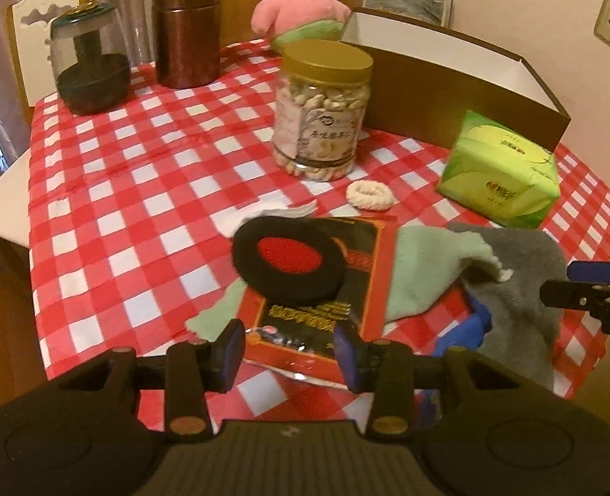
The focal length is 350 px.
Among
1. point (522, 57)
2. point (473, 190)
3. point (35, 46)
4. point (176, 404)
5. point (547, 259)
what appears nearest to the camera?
point (176, 404)

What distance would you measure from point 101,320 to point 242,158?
244 mm

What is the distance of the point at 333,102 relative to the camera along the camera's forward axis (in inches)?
12.46

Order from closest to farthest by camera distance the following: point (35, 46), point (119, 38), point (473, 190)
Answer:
1. point (473, 190)
2. point (119, 38)
3. point (35, 46)

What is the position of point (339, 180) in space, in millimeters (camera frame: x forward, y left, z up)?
(395, -40, 78)

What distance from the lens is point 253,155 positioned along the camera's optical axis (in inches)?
15.92

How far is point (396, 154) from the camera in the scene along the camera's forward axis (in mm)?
432

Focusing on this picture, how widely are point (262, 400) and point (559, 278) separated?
0.293m

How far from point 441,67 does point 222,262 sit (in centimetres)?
34.4

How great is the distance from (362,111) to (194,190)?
198 millimetres

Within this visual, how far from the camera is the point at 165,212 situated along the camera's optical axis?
334 mm

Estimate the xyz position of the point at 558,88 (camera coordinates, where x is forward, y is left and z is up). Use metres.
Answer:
(0.497, -0.513, 0.313)

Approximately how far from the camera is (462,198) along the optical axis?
373mm

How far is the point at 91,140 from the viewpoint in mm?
397

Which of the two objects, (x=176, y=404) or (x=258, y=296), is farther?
(x=258, y=296)

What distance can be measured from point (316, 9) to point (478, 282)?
0.526m

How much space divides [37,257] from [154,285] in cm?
14.3

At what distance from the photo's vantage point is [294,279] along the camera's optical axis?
25.9cm

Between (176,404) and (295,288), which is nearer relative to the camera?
(176,404)

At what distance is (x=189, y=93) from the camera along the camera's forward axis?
48.5 cm

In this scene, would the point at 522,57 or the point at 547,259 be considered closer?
the point at 547,259

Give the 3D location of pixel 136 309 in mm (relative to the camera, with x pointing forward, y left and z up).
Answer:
(263, 141, -52)

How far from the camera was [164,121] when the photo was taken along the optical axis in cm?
43.5
